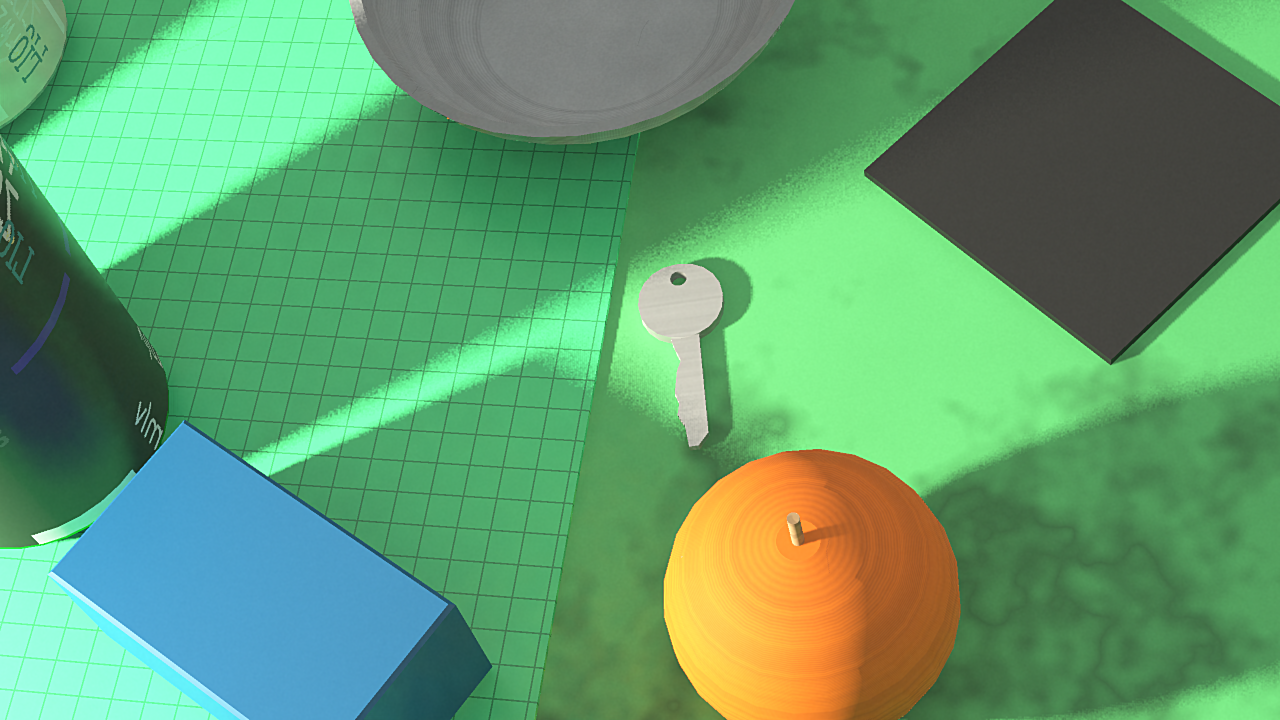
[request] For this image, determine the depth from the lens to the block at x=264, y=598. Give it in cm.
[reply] 45.8
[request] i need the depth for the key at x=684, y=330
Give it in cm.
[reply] 51.5
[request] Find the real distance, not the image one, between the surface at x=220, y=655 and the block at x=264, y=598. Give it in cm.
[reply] 1.5
